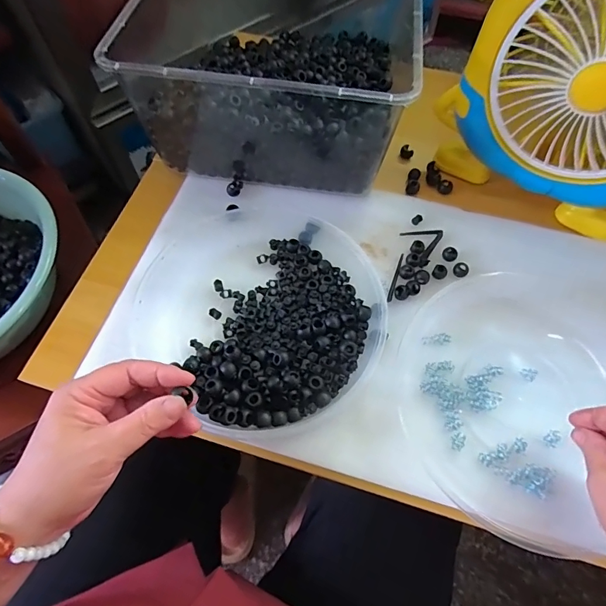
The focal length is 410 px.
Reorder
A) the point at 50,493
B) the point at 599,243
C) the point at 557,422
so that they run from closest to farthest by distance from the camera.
the point at 50,493
the point at 557,422
the point at 599,243

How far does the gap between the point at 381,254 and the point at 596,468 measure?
26.3 centimetres

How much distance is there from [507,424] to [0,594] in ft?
1.31

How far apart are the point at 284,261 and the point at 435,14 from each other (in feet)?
5.79

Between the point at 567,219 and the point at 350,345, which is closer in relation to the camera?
the point at 350,345

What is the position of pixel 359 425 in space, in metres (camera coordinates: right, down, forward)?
(0.051, 0.110, 0.366)

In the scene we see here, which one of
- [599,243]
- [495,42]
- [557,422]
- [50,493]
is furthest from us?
[599,243]

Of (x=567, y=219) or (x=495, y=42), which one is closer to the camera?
(x=495, y=42)

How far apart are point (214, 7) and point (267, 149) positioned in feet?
4.39

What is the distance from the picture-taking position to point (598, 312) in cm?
42.2

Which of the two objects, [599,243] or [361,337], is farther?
[599,243]

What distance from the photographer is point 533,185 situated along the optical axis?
0.48m

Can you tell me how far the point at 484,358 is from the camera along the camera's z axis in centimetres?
39.5

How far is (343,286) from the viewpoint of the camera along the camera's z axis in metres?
0.42

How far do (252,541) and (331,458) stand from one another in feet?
1.82

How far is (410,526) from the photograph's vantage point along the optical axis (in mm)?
431

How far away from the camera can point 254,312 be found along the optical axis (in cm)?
40.6

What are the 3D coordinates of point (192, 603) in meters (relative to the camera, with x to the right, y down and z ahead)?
(-0.084, 0.229, 0.312)

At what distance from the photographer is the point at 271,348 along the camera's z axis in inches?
15.21

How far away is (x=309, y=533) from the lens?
44.2cm

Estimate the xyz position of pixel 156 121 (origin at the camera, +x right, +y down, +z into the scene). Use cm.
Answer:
(-15.8, -19.6, 44.2)

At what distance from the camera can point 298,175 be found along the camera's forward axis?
47.9 cm

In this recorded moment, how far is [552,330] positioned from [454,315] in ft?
0.31
